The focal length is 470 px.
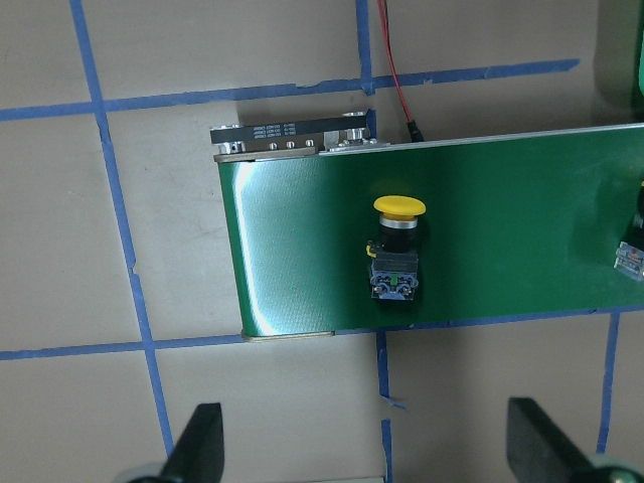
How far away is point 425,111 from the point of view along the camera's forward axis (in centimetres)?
41.7

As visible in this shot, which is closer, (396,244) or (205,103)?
(396,244)

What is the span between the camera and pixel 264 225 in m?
0.372

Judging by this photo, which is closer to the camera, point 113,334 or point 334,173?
point 334,173

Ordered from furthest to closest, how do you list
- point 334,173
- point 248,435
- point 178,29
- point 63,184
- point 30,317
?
1. point 248,435
2. point 30,317
3. point 63,184
4. point 178,29
5. point 334,173

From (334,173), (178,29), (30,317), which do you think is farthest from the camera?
(30,317)

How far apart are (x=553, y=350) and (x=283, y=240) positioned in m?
0.315

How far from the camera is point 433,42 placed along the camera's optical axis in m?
0.401

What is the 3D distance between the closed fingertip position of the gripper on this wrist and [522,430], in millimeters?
52

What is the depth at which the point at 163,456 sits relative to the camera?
524 millimetres

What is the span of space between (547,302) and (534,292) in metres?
0.015

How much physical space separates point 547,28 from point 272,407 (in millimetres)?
450

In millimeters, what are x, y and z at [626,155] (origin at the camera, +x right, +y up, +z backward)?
(234, 68, -360)

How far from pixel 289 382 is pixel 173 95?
30.7cm

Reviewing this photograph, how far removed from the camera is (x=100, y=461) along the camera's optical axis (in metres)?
0.526

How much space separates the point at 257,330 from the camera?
396mm

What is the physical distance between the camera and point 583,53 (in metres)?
0.403

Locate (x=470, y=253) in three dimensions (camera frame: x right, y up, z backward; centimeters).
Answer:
(11.8, -0.8, -37.9)

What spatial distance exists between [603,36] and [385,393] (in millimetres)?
395

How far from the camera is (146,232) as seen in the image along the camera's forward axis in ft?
1.469

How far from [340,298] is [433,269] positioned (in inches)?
3.14

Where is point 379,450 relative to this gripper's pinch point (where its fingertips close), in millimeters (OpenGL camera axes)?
(49, -174, -362)

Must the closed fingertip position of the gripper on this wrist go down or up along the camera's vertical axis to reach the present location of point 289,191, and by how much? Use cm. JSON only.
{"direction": "up", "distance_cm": 9.8}

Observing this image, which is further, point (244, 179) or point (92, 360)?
point (92, 360)

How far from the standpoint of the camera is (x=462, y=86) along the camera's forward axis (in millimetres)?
411

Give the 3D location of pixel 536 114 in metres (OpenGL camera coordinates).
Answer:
(0.190, 0.116, -0.418)

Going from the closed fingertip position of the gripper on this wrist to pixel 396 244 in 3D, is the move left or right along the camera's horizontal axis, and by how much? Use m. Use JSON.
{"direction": "right", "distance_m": 0.046}
